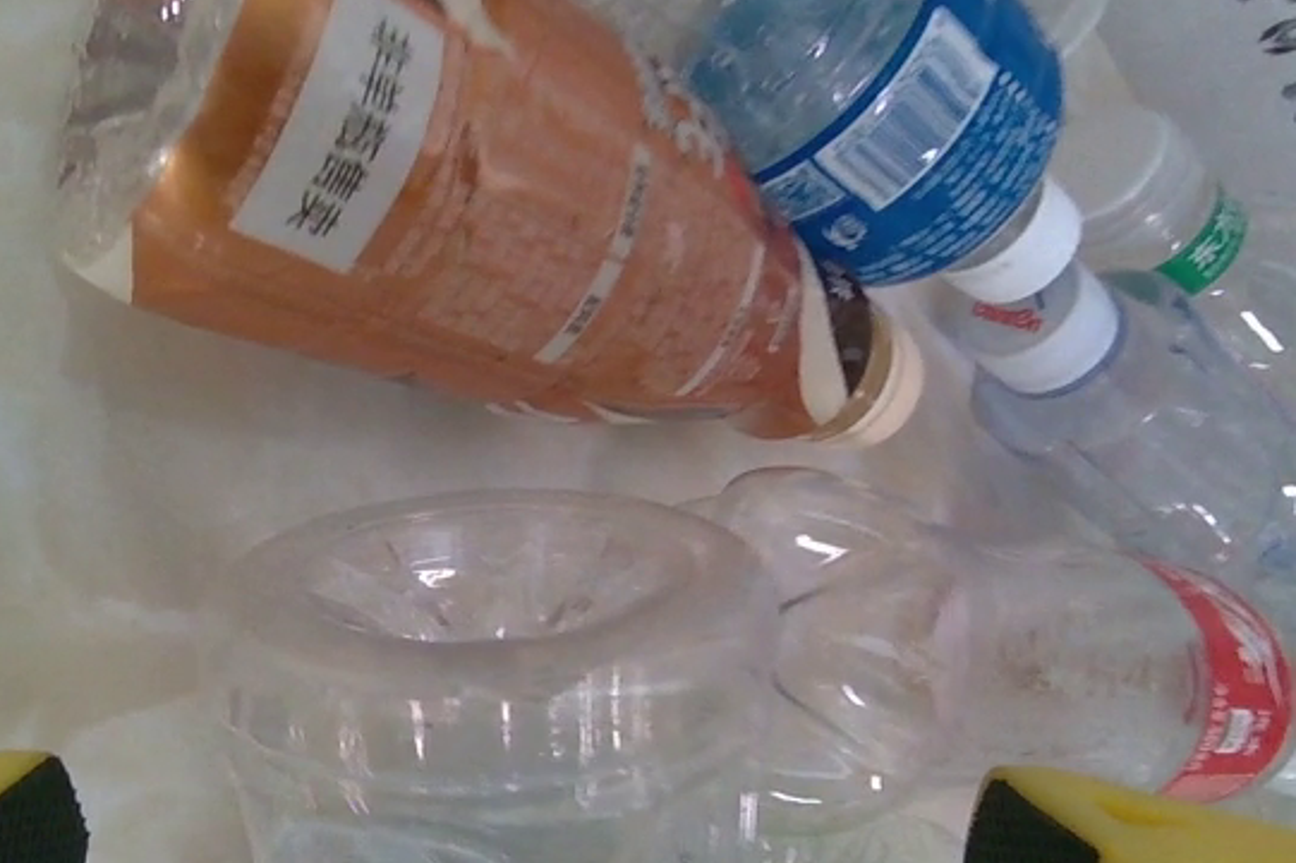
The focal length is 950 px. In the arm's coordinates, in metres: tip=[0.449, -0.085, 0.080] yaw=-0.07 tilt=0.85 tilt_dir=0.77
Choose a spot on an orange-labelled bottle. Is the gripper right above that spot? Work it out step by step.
Orange-labelled bottle: at (482, 192)
Spot straight below the gripper: (282, 734)
Offset right in the image ≈ -0.003 m
Offset up in the image ≈ 0.065 m
Image right, in the arm's axes = (cos(yaw), sin(yaw)) = (cos(-0.07), sin(-0.07)) = (0.998, -0.070)
Image up, in the arm's axes = (-sin(yaw), cos(yaw)) = (0.070, 0.998)
Move = offset right * image right + offset up * image up = -0.003 * (0.998, -0.070) + 0.065 * (0.070, 0.998) = (0.002, 0.065) m
New position = tip + move = (0.449, -0.085) + (0.002, 0.065) = (0.451, -0.020) m
Length of the move = sqrt(0.002^2 + 0.065^2) = 0.065 m
Lined up (within 0.02 m)? 0.065 >= 0.02, so no
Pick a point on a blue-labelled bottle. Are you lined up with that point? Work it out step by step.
Blue-labelled bottle: at (892, 49)
Spot straight below the gripper: (282, 734)
Offset right in the image ≈ 0.076 m
Offset up in the image ≈ 0.111 m
Image right, in the arm's axes = (cos(yaw), sin(yaw)) = (cos(-0.07), sin(-0.07)) = (0.998, -0.070)
Image up, in the arm's axes = (-sin(yaw), cos(yaw)) = (0.070, 0.998)
Move = offset right * image right + offset up * image up = 0.076 * (0.998, -0.070) + 0.111 * (0.070, 0.998) = (0.084, 0.105) m
New position = tip + move = (0.449, -0.085) + (0.084, 0.105) = (0.533, 0.020) m
Length of the move = sqrt(0.084^2 + 0.105^2) = 0.134 m
Lined up (within 0.02 m)? 0.134 >= 0.02, so no
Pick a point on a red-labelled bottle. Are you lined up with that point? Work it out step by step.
Red-labelled bottle: at (1213, 684)
Spot straight below the gripper: (282, 734)
Offset right in the image ≈ 0.176 m
Offset up in the image ≈ 0.003 m
Image right, in the arm's axes = (cos(yaw), sin(yaw)) = (cos(-0.07), sin(-0.07)) = (0.998, -0.070)
Image up, in the arm's axes = (-sin(yaw), cos(yaw)) = (0.070, 0.998)
Move = offset right * image right + offset up * image up = 0.176 * (0.998, -0.070) + 0.003 * (0.070, 0.998) = (0.176, -0.009) m
New position = tip + move = (0.449, -0.085) + (0.176, -0.009) = (0.625, -0.094) m
Length of the move = sqrt(0.176^2 + (-0.009)^2) = 0.176 m
Lined up (within 0.02 m)? 0.176 >= 0.02, so no
